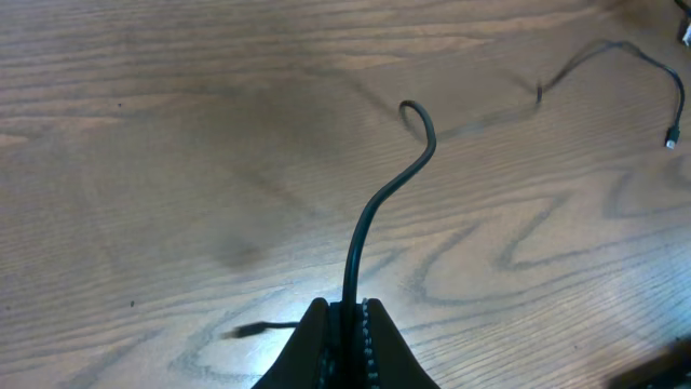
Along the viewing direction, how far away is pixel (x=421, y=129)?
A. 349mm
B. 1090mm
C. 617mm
A.

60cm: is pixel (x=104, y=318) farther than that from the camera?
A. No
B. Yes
A.

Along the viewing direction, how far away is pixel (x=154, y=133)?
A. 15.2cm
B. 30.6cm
B.

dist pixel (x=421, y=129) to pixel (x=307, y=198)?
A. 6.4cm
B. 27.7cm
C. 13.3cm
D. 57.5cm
C.

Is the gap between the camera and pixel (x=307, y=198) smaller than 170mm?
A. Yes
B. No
B.

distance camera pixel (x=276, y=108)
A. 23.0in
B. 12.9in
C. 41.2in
B.

